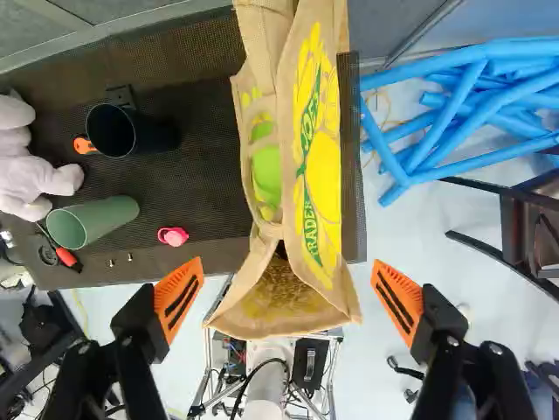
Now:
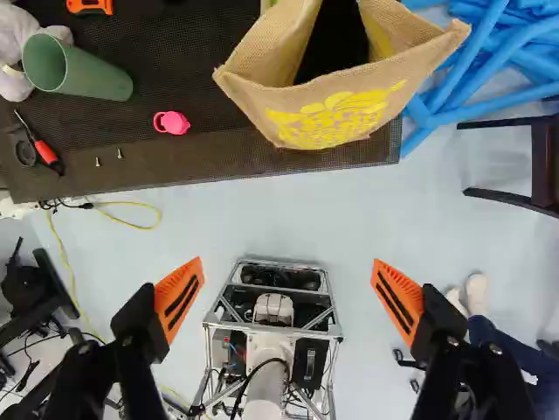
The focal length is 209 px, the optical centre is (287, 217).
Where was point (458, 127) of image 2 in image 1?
[438, 178]
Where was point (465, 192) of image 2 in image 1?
[446, 234]
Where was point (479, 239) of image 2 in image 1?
[463, 274]
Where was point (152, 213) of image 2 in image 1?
hidden
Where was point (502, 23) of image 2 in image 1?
[479, 86]
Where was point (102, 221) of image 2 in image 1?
hidden
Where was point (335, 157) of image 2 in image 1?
hidden
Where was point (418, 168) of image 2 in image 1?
[402, 214]
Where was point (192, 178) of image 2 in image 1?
hidden
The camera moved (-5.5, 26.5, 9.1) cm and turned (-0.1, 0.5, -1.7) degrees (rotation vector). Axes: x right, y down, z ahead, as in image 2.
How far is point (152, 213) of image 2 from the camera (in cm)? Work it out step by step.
Match in image 1: hidden, so can't triangulate
Depth by eye ≈ 126.1 cm
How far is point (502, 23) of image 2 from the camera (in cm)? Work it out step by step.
Match in image 1: (479, 86)
Lens distortion: too large to triangulate
Depth by eye ≈ 80.9 cm
